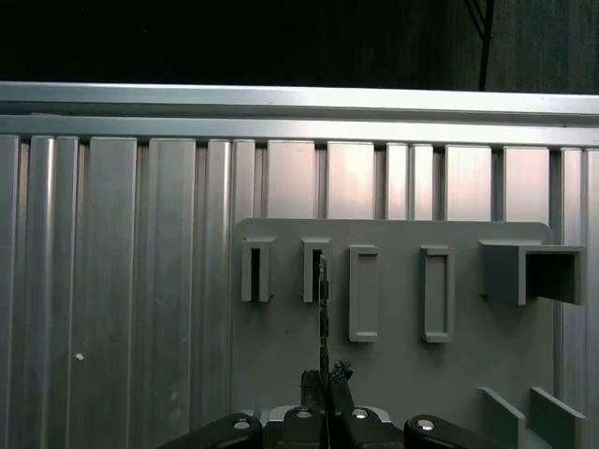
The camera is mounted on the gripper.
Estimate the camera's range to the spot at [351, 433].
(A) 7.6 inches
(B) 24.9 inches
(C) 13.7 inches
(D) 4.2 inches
(D)

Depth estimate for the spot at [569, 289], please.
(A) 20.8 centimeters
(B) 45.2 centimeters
(A)

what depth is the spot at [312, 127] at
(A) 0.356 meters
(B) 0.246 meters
(B)

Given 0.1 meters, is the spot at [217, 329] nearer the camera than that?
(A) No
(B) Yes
(A)

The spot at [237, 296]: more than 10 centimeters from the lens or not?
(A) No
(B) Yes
(B)

